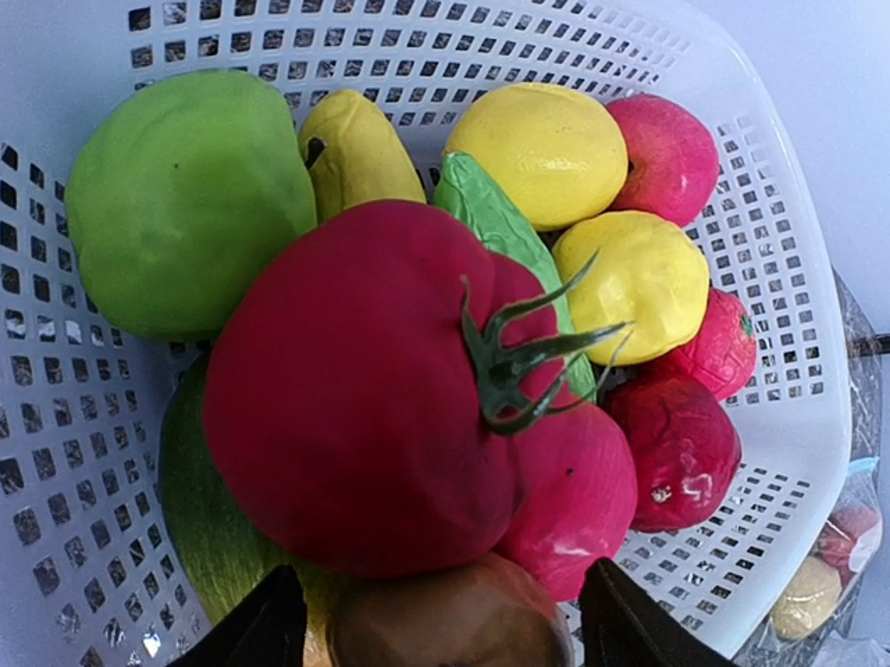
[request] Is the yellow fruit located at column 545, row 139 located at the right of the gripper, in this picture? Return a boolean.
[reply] true
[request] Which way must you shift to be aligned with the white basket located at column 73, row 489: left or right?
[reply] left
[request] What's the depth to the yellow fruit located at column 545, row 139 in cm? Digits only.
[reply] 17.0
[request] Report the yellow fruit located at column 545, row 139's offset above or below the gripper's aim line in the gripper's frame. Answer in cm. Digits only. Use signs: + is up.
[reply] 8.7
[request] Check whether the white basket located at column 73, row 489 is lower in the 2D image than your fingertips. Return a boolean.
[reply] false
